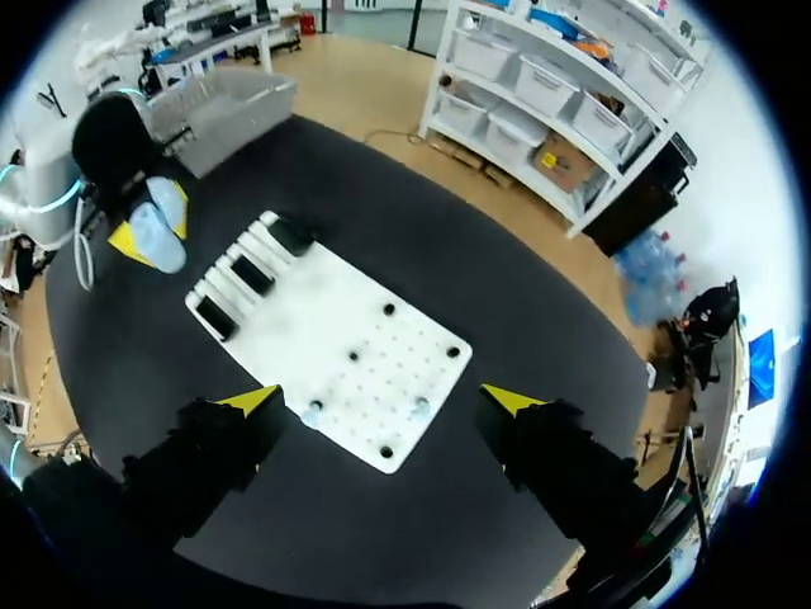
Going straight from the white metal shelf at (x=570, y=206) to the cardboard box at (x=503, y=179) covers 447 millimetres.
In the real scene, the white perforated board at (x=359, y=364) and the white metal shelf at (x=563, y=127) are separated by 1398 millimetres, point to point.
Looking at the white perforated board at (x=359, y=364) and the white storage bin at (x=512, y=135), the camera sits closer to the white perforated board.
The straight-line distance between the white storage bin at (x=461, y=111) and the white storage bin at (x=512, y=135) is 327 millimetres.
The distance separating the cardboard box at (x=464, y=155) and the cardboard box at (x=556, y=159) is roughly 578 millimetres.
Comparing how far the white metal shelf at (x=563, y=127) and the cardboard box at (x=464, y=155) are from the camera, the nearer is the white metal shelf.
